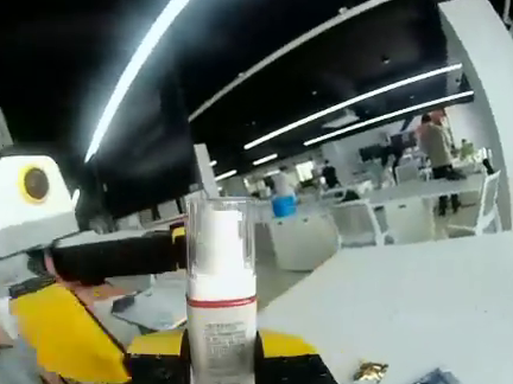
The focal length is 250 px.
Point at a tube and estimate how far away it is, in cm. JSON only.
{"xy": [220, 223], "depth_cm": 9.2}
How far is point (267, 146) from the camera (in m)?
5.554
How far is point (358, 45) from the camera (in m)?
2.468
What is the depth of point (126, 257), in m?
0.131
